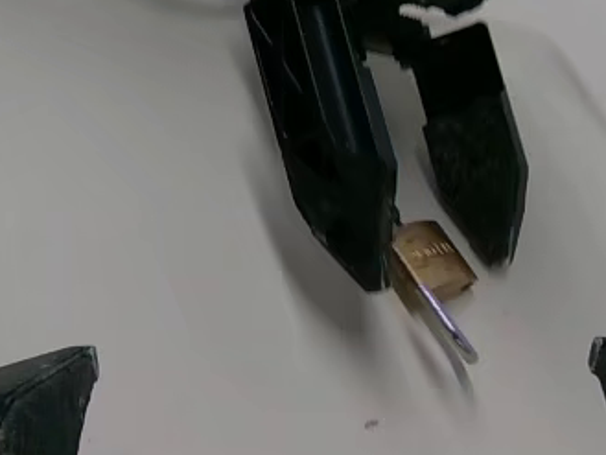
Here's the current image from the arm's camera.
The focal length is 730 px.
depth at the padlock located at (428, 258) = 8.5 in.
the padlock located at (428, 258) → the surface at (326, 409) length = 2.2 in.
estimated depth of the surface at (172, 17) = 10.1 in.
deeper object, the surface at (102, 11) vs the surface at (385, 350) = The surface at (102, 11).
estimated depth of the surface at (260, 314) = 7.9 in.
the surface at (415, 122) observed depth = 10.3 in.
distance from camera to the surface at (483, 207) = 9.0 in.
the surface at (260, 314) → the surface at (483, 207) length = 3.1 in.
